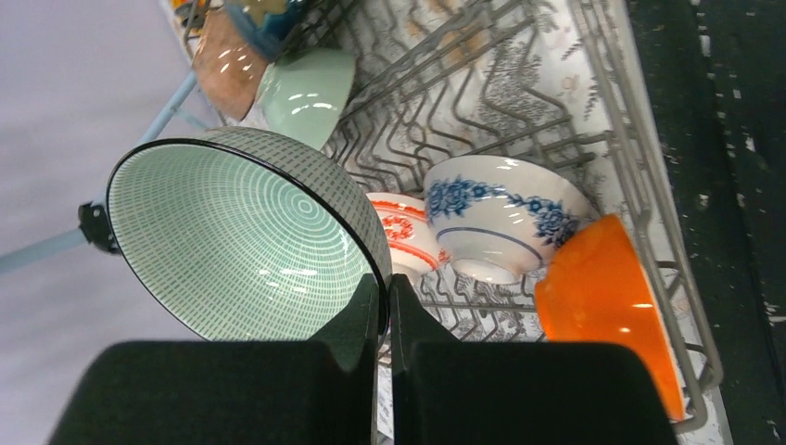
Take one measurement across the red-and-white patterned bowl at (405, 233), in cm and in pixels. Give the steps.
True size ≈ 7.9 cm
Edges: (396, 194), (423, 274)
Apparent size = sqrt((423 - 396)^2 + (274 - 194)^2) = 84 px
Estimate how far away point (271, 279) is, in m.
0.190
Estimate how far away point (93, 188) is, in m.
0.648
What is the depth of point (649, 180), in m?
0.258
